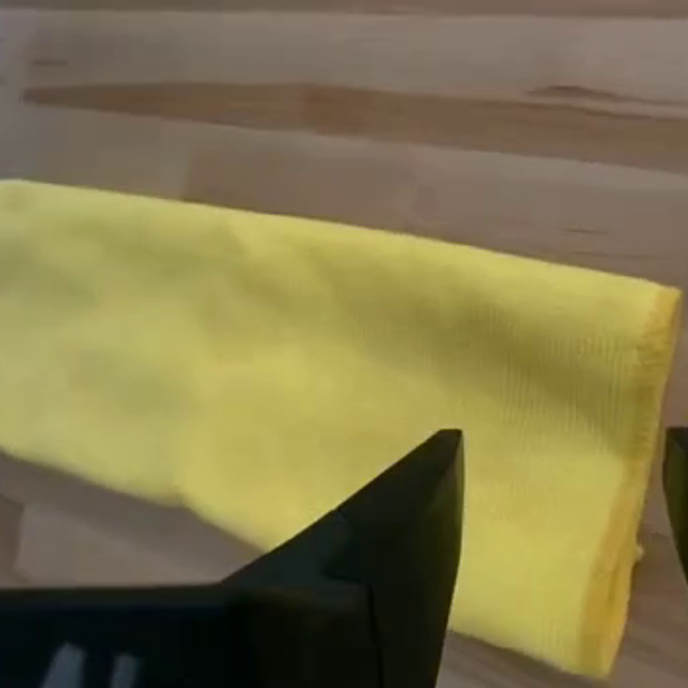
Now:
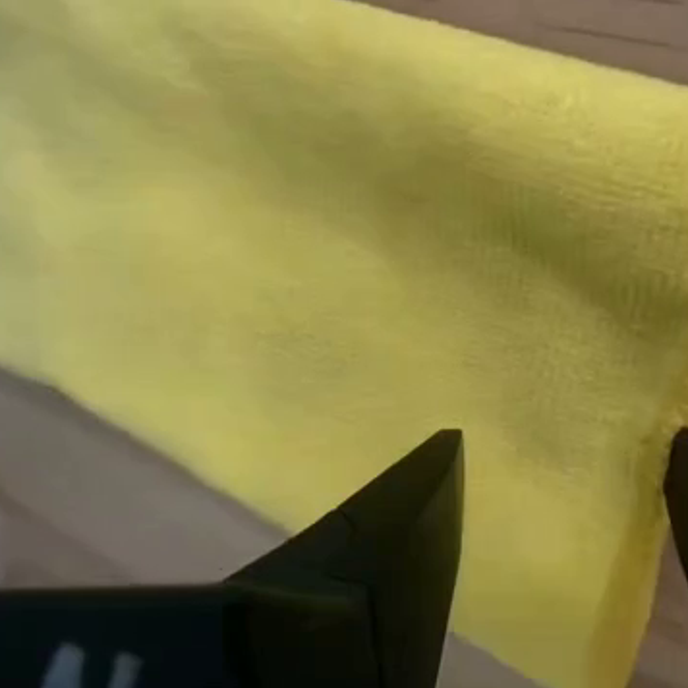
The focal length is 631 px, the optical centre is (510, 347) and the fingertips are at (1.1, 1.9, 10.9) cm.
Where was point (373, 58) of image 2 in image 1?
[436, 265]
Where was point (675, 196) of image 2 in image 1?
[610, 329]
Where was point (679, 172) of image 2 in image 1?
[611, 316]
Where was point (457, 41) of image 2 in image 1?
[484, 255]
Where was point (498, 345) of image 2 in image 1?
[508, 440]
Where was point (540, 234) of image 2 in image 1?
[532, 364]
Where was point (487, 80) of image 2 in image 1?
[500, 275]
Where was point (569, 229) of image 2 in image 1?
[550, 358]
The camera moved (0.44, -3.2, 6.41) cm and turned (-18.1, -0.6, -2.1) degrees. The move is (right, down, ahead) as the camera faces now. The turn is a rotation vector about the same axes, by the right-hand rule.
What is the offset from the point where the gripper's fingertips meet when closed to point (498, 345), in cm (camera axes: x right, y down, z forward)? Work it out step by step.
Match in image 1: (508, 440)
Lens distortion: small
Without the rotation = (508, 440) rotated by (18.1, 0.6, 2.1) degrees = (515, 239)
Parallax in y = 239 - 345 = -106 px
Pixels from centre = 239 - 347 = -108 px
Depth = (focal length · move down - pixels from centre · move ahead) / parallax = (631 · (-3.2) - (-108) · 6.41) / (-106) = (-2019.2 - (-692.28)) / (-106) = -1326.92 / (-106) = 12.5 cm
Right of the camera = (x - centre x) · depth / focal length = (498 - 510) · 12.5 / 631 = -0.2 cm
Down from the camera = (y - centre y) · depth / focal length = (345 - 347) · 12.5 / 631 = 0.0 cm
From the fingertips = (right, down, depth) - fingertips = (-0.2, 0.0, 12.5) - (1.1, 1.9, 10.9) = (-1.3, -1.9, 1.6) cm
If I closed now, would that point be between the fingertips? no
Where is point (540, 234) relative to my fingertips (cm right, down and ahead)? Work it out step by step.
Match in image 1: (532, 364)
Lens distortion: small
Without the rotation = (532, 364) rotated by (18.1, 0.6, 2.1) degrees = (543, 160)
Parallax in y = 160 - 234 = -74 px
Pixels from centre = 160 - 347 = -187 px
Depth = (focal length · move down - pixels from centre · move ahead) / parallax = (631 · (-3.2) - (-187) · 6.41) / (-74) = (-2019.2 - (-1198.67)) / (-74) = -820.53 / (-74) = 11.1 cm
Right of the camera = (x - centre x) · depth / focal length = (540 - 510) · 11.1 / 631 = 0.5 cm
Down from the camera = (y - centre y) · depth / focal length = (234 - 347) · 11.1 / 631 = -2.0 cm
From the fingertips = (right, down, depth) - fingertips = (0.5, -2.0, 11.1) - (1.1, 1.9, 10.9) = (-0.6, -3.9, 0.2) cm
If I closed now, would that point be between the fingertips? no
